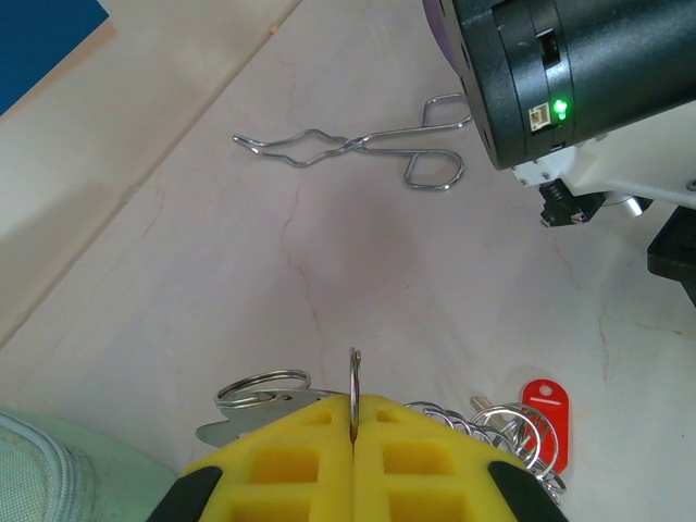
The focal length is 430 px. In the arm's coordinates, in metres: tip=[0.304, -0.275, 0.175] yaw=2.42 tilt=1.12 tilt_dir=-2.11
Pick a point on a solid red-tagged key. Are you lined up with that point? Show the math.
Solid red-tagged key: at (542, 394)
Spot straight below the gripper: (470, 506)
Error right in the picture ≈ 0.046 m
Error up in the picture ≈ 0.050 m
Picture right, in the arm's axes = (cos(yaw), sin(yaw)) = (cos(2.42), sin(2.42)) = (-0.751, 0.661)
Picture up, in the arm's axes = (-sin(yaw), cos(yaw)) = (-0.661, -0.751)
Move = error right × picture right + error up × picture up = 0.046 × (-0.751, 0.661) + 0.050 × (-0.661, -0.751) = (-0.068, -0.007) m
Goal = tip + move = (0.304, -0.275) + (-0.068, -0.007) = (0.236, -0.282) m
Length of the move = √((-0.068)² + (-0.007)²) = 0.068 m
Lined up (within 0.02 m)? 0.068 ≥ 0.02, so no
